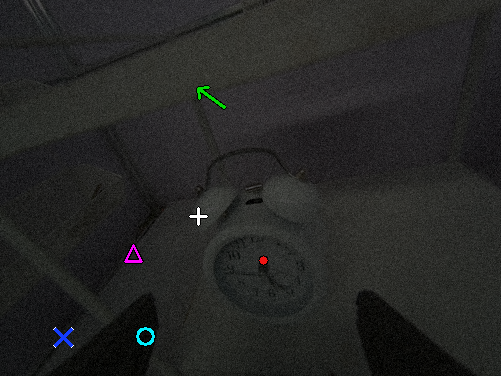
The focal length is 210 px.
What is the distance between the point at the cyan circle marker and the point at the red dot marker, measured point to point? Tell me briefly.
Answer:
roughly 74mm
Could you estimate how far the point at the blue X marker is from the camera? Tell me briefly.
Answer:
Estimated at 431mm.
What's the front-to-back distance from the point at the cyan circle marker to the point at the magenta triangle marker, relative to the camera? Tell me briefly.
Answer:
465mm behind.
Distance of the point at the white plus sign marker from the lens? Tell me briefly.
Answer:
133mm, roughly.
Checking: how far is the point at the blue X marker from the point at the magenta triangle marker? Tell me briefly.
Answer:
187mm
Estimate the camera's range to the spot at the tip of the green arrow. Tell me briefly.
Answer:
48mm or so.
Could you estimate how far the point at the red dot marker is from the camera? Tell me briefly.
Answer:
Close to 142mm.
